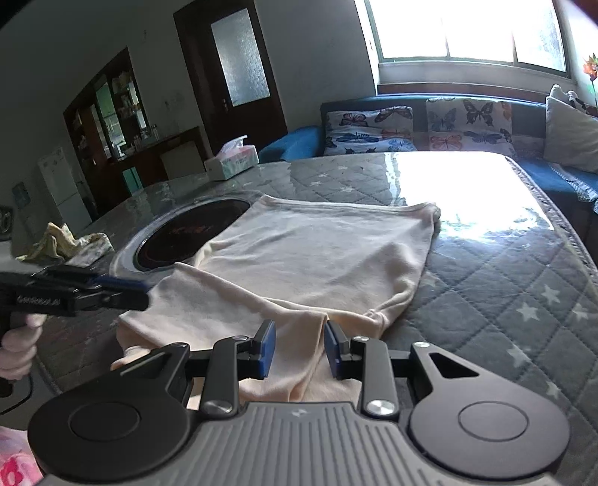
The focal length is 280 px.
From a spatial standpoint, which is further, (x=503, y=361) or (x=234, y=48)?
(x=234, y=48)

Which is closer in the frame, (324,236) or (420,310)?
(420,310)

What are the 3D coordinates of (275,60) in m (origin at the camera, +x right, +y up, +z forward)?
(-0.175, 1.533, 1.765)

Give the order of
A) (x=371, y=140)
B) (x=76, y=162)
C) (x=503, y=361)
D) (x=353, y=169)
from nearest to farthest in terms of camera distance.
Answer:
(x=503, y=361), (x=353, y=169), (x=371, y=140), (x=76, y=162)

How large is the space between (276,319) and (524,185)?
17.56 inches

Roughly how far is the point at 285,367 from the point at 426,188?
34.4 centimetres

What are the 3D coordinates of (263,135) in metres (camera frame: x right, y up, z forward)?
(-0.312, 1.116, 2.341)

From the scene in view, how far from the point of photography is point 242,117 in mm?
2345

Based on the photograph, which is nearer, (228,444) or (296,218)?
(228,444)

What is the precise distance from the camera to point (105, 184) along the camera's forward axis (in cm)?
333.9

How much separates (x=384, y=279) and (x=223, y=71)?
9.147ft

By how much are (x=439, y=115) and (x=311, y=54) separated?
102.0 cm

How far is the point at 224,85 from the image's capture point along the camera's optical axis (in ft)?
7.362

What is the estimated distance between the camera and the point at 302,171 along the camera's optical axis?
57.5cm

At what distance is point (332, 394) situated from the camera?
160mm

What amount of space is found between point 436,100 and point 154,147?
2345 millimetres

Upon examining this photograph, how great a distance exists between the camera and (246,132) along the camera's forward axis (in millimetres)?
2395

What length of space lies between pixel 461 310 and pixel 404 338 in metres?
0.056

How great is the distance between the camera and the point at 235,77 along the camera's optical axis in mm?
2239

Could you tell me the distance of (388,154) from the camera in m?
0.565

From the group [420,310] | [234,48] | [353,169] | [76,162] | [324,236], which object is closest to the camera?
[420,310]

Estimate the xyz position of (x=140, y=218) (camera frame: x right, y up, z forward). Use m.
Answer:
(-0.389, 0.100, 0.610)

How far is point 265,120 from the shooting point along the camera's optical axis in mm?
2250
